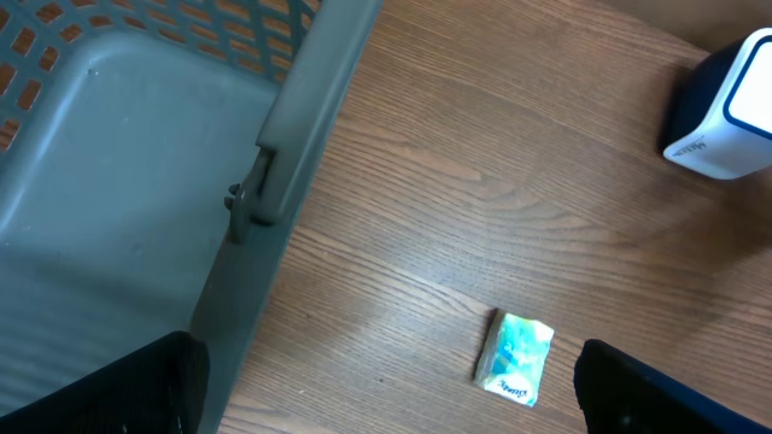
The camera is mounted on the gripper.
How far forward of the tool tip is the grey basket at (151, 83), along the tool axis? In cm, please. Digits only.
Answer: 32.6
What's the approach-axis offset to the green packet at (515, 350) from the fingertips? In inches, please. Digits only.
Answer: 7.6
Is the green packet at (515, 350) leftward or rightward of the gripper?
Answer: right
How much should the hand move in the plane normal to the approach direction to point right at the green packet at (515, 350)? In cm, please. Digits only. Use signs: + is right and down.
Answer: 11.6, 18.9
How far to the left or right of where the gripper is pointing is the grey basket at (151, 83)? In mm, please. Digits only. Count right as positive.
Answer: -230
